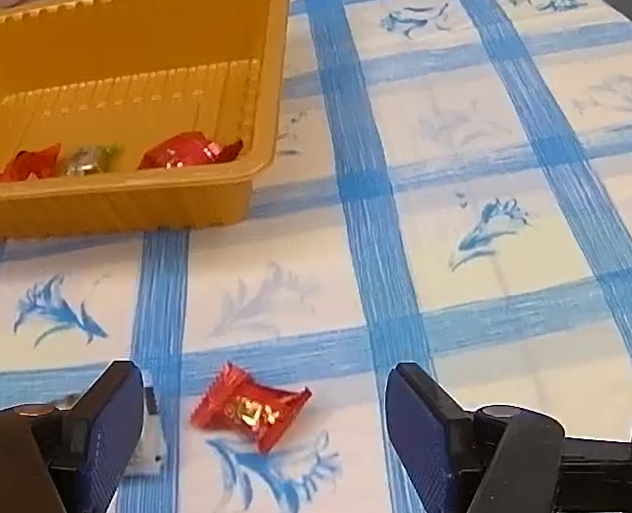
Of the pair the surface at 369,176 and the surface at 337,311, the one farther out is the surface at 369,176.
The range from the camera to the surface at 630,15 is 109.8 cm.
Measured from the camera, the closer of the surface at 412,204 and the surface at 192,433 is the surface at 192,433.
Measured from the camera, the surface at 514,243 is 37.1 cm away.
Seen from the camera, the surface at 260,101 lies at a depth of 38.0 cm.
